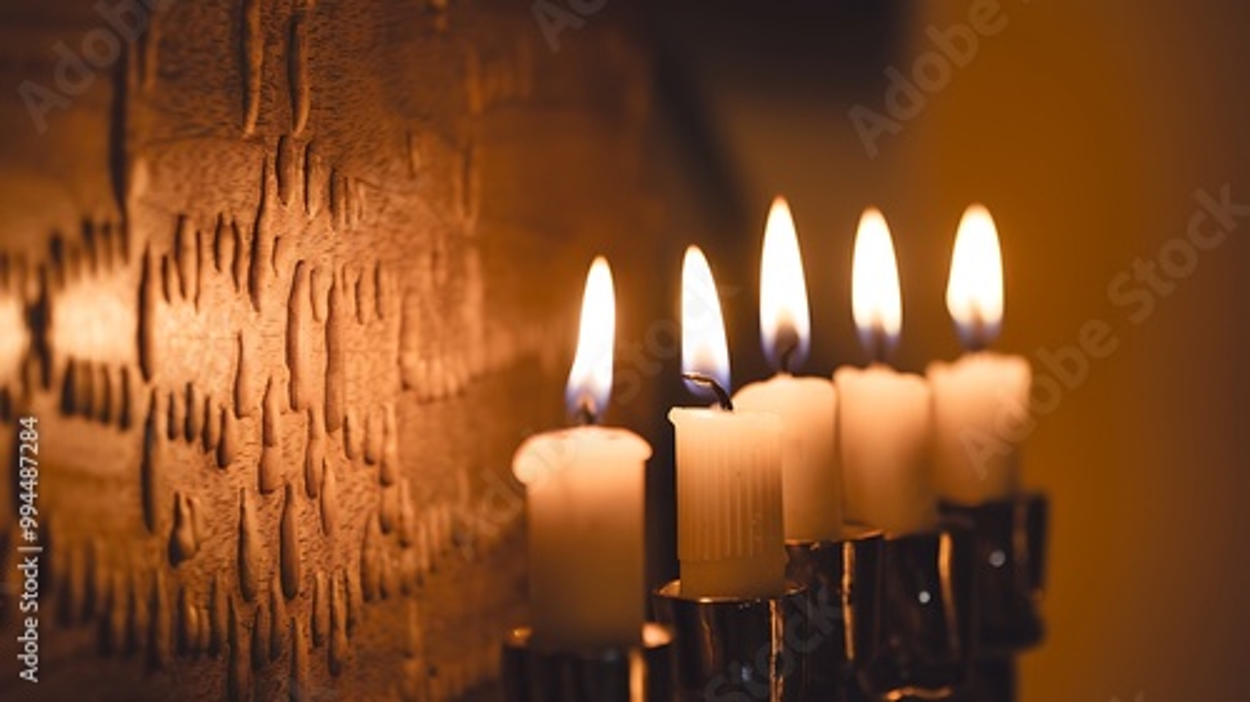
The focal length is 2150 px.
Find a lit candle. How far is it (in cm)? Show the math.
Pixel: (588, 503)
Opposite edges: (583, 648), (598, 258)
Span in the image = √((598 - 583)² + (648 - 258)²) = 390 px
Actual span ≈ 3.7 cm
Depth = focal length · actual span / span in the image = 2150 · 3.7 / 390 = 20.4 cm
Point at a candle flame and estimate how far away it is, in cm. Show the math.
Pixel: (783, 291)
Opposite edges: (778, 198), (786, 368)
Span in the image = √((786 - 778)² + (368 - 198)²) = 170 px
Actual span ≈ 2.0 cm
Depth = focal length · actual span / span in the image = 2150 · 2.0 / 170 = 25.3 cm
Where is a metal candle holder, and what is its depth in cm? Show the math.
Pixel: (588, 670)
Opposite edges: (503, 673), (671, 668)
Span in the image = √((671 - 503)² + (673 - 668)²) = 168 px
Actual span ≈ 1.6 cm
Depth = focal length · actual span / span in the image = 2150 · 1.6 / 168 = 20.5 cm
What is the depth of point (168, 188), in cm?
20.6
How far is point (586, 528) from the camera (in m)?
0.202
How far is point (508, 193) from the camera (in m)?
0.268
